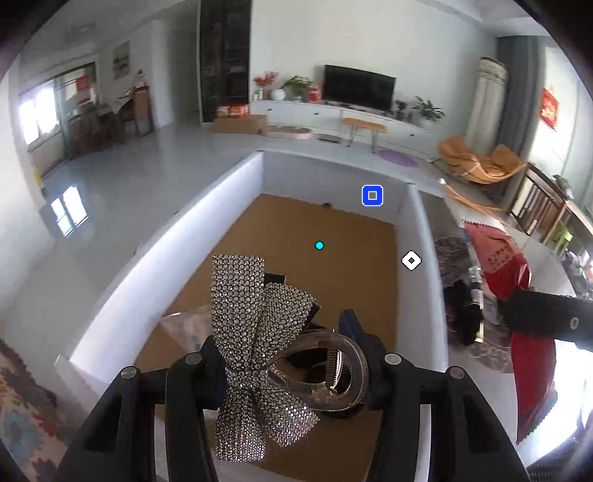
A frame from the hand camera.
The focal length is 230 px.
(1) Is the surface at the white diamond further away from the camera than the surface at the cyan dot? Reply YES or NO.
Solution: NO
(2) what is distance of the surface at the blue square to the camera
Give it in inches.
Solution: 16.3 inches
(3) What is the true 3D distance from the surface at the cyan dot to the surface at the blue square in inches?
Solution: 6.1 inches
